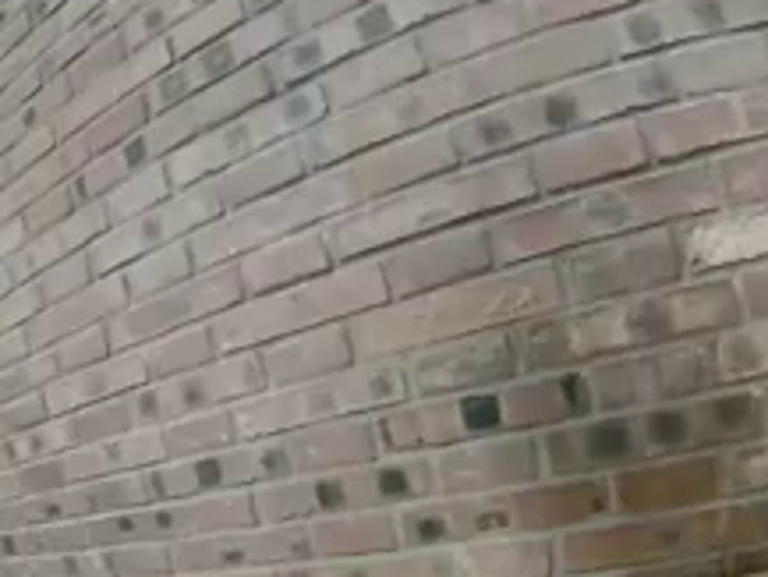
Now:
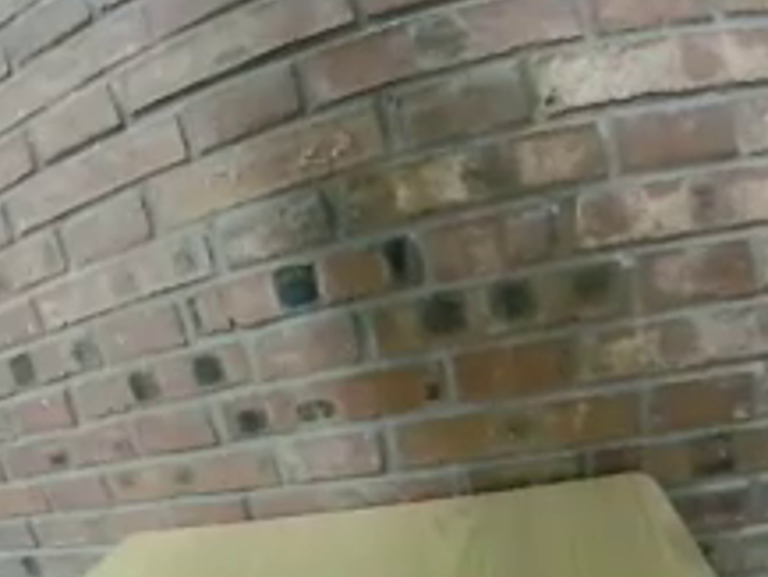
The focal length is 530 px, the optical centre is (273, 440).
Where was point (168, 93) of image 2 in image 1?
[373, 245]
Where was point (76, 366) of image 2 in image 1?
[264, 473]
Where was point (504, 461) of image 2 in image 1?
[657, 565]
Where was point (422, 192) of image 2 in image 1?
[593, 337]
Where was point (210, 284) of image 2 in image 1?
[402, 408]
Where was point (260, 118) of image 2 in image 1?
[454, 271]
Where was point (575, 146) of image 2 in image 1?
[714, 298]
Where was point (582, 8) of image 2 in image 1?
[717, 184]
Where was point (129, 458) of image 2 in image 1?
[304, 558]
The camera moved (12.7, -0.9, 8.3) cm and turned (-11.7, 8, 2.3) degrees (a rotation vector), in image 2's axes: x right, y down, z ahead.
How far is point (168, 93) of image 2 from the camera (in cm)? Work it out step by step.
In image 1: (373, 245)
Lens distortion: too large to triangulate
Depth by eye ≈ 45.9 cm
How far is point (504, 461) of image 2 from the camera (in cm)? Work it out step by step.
In image 1: (657, 565)
Lens distortion: too large to triangulate
Depth by eye ≈ 50.5 cm
